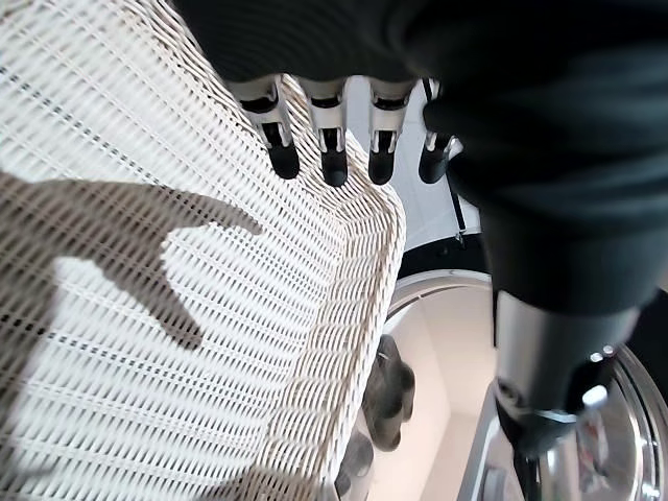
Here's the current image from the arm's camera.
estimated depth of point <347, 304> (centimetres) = 30
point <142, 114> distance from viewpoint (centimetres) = 21
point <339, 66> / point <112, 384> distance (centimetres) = 22
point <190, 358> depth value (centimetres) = 23
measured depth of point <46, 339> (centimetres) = 18
